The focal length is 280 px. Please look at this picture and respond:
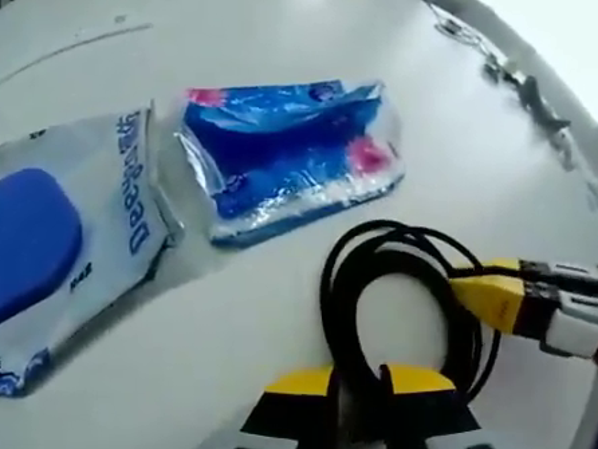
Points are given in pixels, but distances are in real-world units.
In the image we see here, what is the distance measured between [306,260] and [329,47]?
0.242m

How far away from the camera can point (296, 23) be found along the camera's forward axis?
0.905 feet

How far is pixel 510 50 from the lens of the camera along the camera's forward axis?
1267 mm

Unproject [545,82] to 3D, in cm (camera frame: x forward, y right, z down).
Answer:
(114.1, 150.2, -98.0)

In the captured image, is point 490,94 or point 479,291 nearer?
point 479,291

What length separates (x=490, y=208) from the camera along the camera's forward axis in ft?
0.731

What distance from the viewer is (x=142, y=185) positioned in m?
0.109

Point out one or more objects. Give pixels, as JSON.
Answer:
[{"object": "black cable coil", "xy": [397, 302]}]

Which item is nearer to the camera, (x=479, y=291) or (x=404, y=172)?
(x=479, y=291)

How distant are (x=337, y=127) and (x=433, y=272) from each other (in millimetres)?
107

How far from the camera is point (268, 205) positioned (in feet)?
0.473

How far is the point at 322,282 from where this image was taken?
0.138m

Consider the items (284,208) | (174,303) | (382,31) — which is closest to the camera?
(174,303)

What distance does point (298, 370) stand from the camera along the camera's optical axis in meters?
0.116

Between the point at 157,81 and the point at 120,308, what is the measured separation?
157 millimetres

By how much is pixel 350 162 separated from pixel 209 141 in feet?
0.299

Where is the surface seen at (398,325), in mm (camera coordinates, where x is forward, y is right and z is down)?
(141, 53, 55)

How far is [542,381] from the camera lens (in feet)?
0.489
